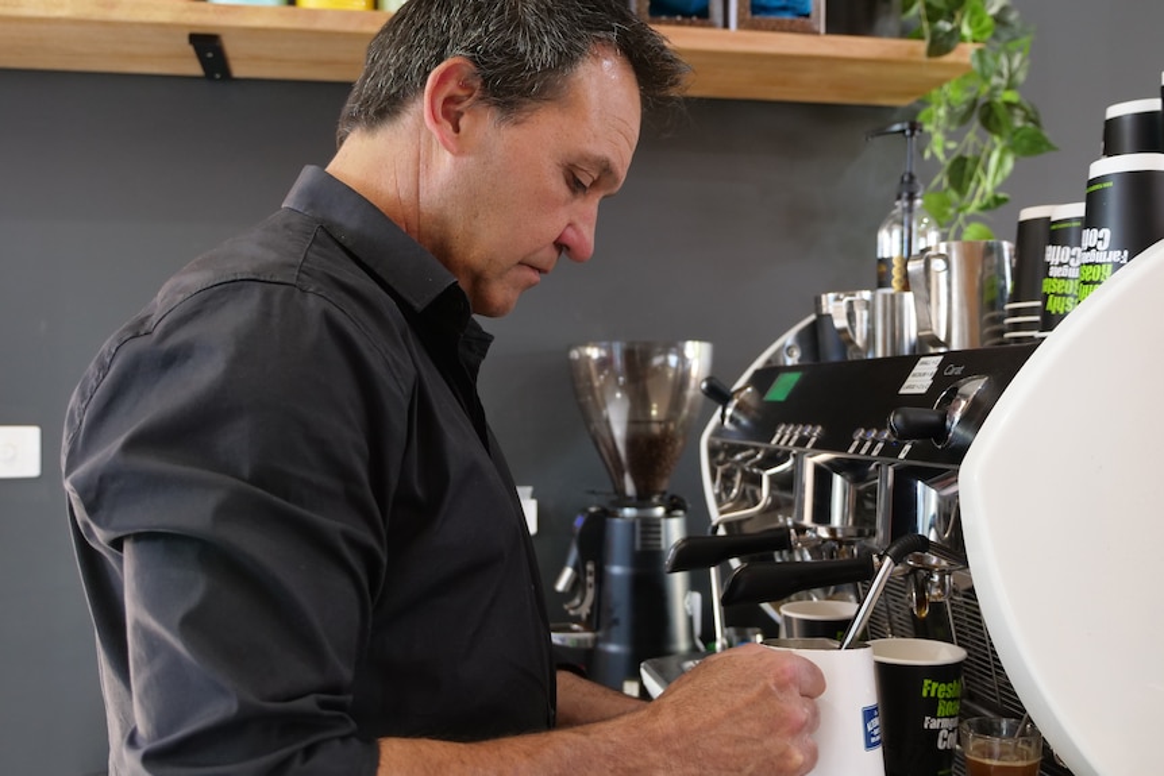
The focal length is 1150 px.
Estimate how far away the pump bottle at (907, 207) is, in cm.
168.4
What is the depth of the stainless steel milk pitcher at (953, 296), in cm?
114.0
